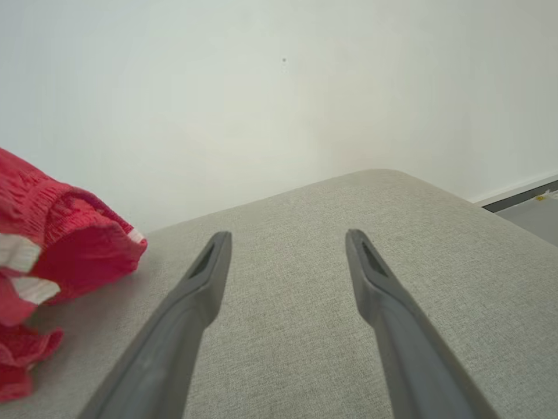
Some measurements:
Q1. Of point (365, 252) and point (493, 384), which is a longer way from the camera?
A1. point (493, 384)

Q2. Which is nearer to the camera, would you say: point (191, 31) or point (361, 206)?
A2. Point (361, 206) is in front.

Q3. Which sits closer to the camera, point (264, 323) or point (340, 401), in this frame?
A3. Point (340, 401), by the look of it.

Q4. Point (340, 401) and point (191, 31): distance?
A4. About 24.8 in.

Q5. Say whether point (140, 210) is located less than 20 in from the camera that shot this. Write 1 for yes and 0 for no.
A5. 0

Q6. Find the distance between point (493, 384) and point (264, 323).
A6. Just about 6.4 in.

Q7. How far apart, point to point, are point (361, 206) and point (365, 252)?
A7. It comes to 11.9 in.

